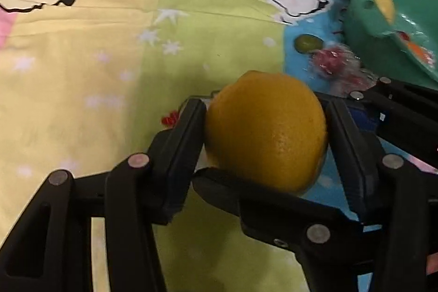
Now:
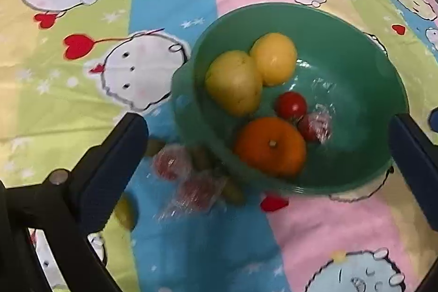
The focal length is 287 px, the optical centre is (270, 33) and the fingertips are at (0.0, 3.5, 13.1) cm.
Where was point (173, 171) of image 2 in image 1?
[339, 63]
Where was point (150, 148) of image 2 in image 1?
[308, 47]
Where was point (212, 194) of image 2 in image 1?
[367, 88]
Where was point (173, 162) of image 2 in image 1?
[339, 56]
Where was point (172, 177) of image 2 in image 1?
[335, 69]
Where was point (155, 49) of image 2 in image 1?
out of view
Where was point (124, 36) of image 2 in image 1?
out of view
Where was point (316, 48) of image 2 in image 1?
[419, 8]
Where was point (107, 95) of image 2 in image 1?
out of view
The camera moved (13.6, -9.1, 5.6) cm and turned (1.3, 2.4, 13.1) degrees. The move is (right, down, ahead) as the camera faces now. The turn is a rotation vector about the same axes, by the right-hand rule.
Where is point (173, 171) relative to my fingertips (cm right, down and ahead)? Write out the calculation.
Same point in image 1: (339, 63)
Lens distortion: too large to triangulate
Estimated depth ≈ 20.2 cm
Right of the camera ≈ -7.8 cm
Down from the camera ≈ 11.1 cm
From the fingertips = (right, down, depth) − fingertips = (-7.8, 11.1, 20.2) − (0.0, 3.5, 13.1) = (-7.8, 7.6, 7.1) cm
Is that point where the fingertips would close? no
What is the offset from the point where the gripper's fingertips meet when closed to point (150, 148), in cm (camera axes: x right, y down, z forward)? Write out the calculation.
Same point in image 1: (308, 47)
Lens distortion: too large to triangulate
Estimated depth ≈ 22.1 cm
Right of the camera ≈ -10.5 cm
Down from the camera ≈ 10.1 cm
From the fingertips = (right, down, depth) − fingertips = (-10.5, 10.1, 22.1) − (0.0, 3.5, 13.1) = (-10.5, 6.6, 9.0) cm
Is that point where the fingertips would close? no
